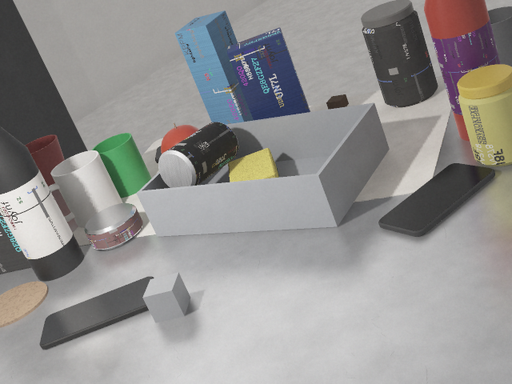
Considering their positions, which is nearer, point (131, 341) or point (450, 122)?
point (131, 341)

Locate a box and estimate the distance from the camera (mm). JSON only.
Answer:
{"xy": [214, 66], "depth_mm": 1313}

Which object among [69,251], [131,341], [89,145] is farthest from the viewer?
[89,145]

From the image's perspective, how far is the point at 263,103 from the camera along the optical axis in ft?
4.15

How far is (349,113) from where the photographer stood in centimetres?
115.6

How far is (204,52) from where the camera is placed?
130.7 cm

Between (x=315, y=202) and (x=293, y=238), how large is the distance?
5.9 centimetres

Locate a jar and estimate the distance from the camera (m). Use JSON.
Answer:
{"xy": [488, 113], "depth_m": 0.970}

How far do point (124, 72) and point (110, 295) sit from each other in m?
3.76

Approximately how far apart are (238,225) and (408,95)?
0.36 metres

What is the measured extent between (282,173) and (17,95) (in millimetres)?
1743

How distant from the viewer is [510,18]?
1.19m

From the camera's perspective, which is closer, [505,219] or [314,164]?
[505,219]

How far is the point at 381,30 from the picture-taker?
1223 millimetres

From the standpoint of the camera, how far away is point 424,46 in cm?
125.1

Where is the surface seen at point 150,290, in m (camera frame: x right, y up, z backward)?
(-0.127, -0.118, -0.968)

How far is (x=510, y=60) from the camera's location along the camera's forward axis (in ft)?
3.99

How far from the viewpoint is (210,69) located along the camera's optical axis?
1319mm

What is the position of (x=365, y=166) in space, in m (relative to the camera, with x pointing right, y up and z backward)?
(0.148, 0.035, -1.096)
